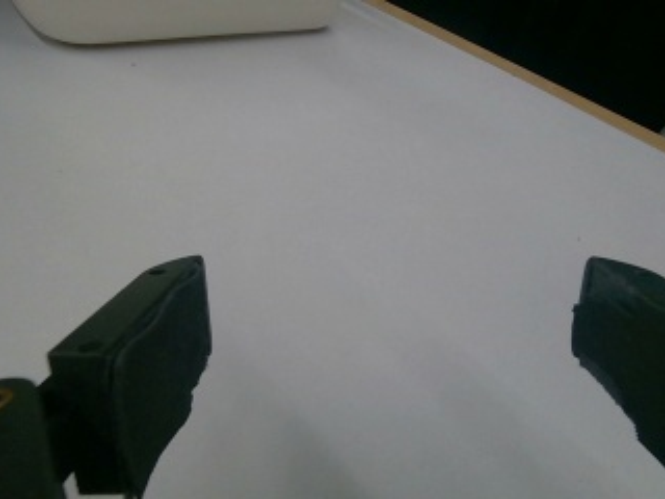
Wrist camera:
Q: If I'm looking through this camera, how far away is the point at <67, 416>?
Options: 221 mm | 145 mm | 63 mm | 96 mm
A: 63 mm
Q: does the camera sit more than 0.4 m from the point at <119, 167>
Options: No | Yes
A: No
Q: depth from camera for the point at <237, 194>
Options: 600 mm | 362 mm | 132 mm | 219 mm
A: 219 mm
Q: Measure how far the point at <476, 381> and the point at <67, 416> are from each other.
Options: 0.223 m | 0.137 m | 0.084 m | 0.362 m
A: 0.137 m
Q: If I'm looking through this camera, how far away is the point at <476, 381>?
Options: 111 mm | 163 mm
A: 163 mm
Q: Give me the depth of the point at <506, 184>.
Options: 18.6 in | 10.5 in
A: 10.5 in
